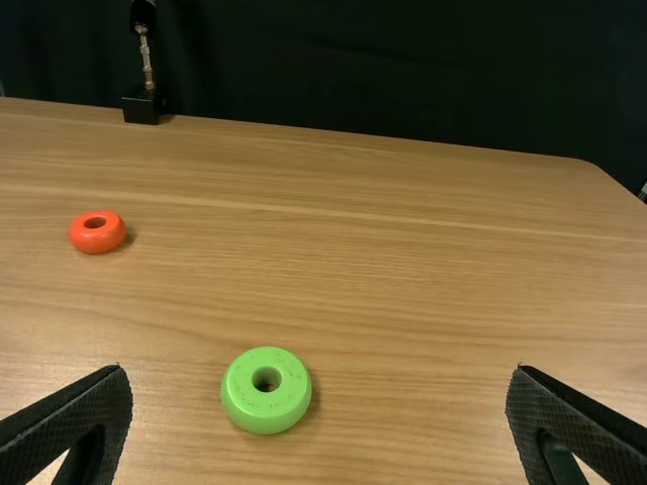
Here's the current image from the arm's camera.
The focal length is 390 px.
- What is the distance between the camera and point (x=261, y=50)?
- Looks like 572 millimetres.
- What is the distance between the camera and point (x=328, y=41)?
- Looks like 566 millimetres.
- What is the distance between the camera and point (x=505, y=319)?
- Looks like 320 millimetres.
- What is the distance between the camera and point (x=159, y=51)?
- Looks like 571 millimetres.
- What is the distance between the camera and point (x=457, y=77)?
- Looks like 585 millimetres.
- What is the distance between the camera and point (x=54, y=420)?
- Looks like 70 millimetres.
